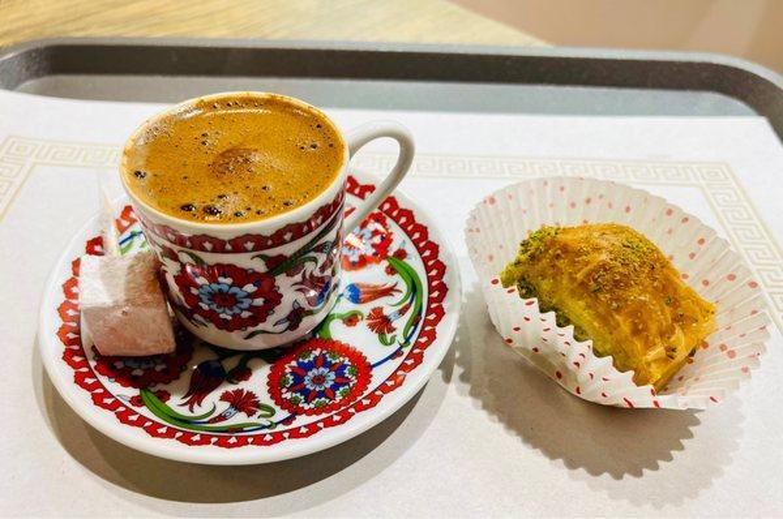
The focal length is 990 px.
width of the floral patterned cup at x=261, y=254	7 cm
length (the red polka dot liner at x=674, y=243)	9 cm
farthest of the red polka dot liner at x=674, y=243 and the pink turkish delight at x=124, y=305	the red polka dot liner
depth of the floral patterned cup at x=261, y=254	25 cm
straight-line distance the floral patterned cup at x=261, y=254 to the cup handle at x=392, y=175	5 cm
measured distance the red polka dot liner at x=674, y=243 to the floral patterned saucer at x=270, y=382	13 cm
